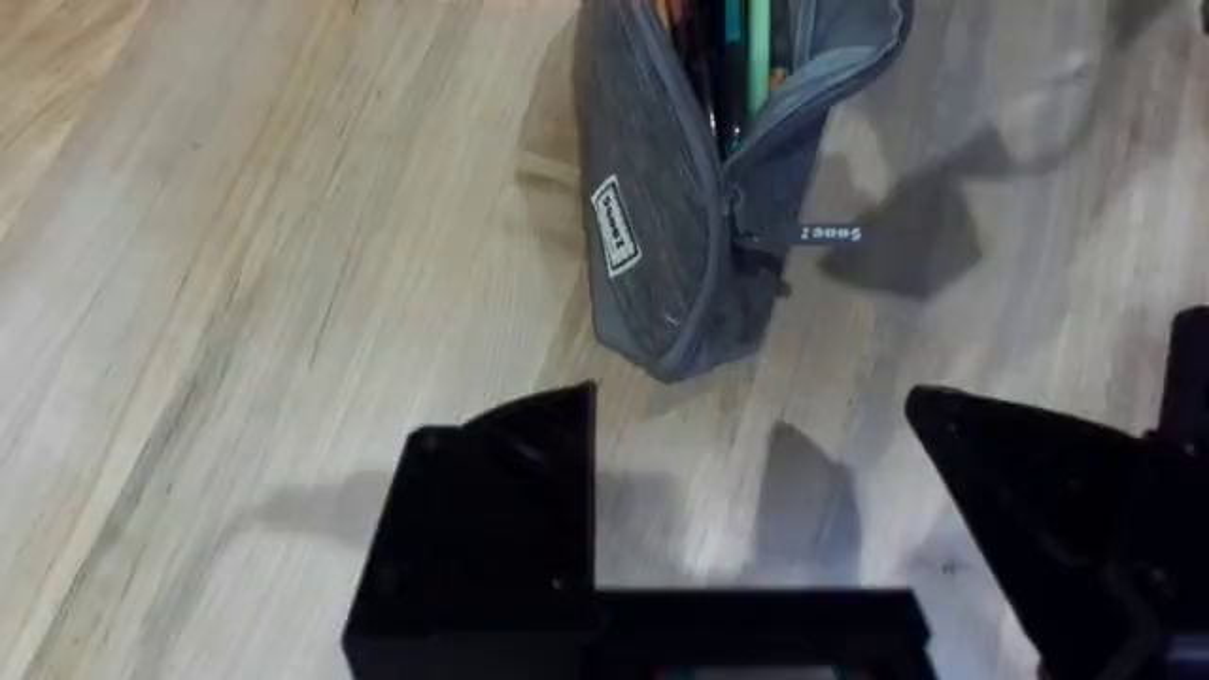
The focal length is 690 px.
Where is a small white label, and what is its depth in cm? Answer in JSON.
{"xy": [616, 229], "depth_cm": 27.7}
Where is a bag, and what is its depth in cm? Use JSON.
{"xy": [699, 208], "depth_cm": 24.6}
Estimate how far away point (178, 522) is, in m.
0.270
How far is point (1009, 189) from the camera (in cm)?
35.1
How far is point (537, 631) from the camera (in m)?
0.096
